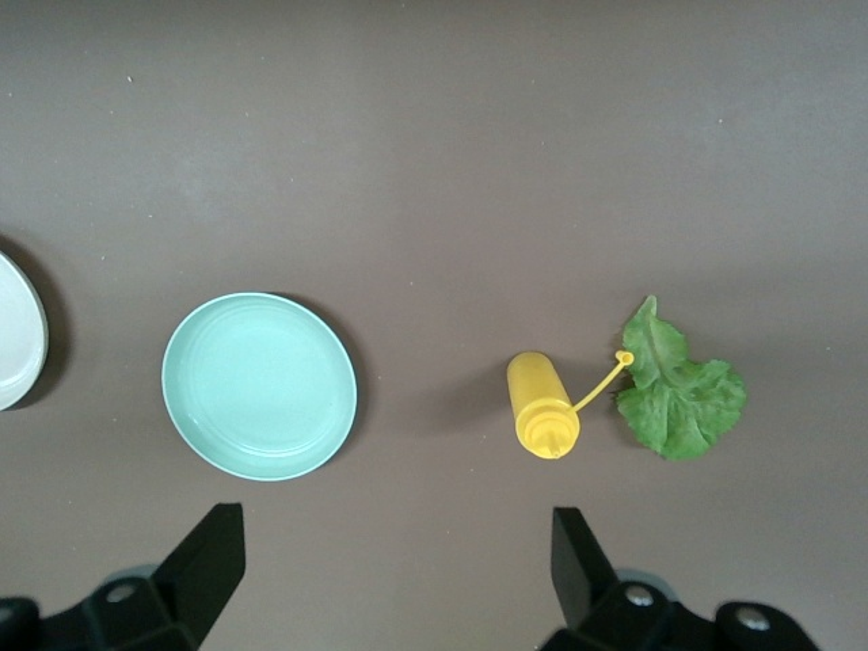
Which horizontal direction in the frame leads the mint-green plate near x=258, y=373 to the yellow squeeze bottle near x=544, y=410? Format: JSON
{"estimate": "right"}
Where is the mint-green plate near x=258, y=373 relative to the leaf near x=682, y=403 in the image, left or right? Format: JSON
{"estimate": "left"}
